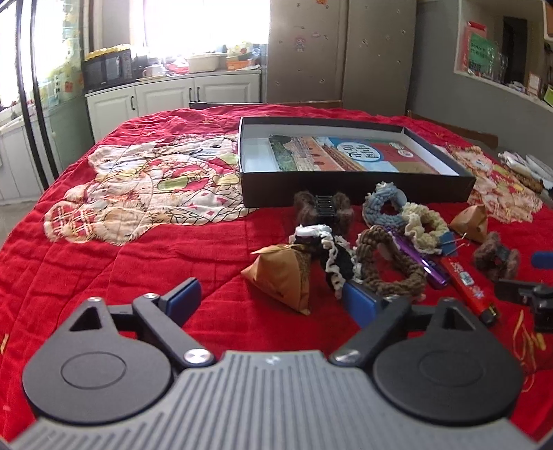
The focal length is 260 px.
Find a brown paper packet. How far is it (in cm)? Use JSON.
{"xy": [279, 271], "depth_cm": 15.2}
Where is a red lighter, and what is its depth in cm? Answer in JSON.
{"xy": [471, 293], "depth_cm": 15.9}
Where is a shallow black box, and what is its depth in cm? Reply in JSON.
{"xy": [268, 188], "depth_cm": 25.1}
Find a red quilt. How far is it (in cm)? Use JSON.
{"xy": [148, 211], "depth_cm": 25.5}
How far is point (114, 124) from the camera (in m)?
1.588
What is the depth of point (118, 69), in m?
1.354
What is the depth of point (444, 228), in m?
0.220
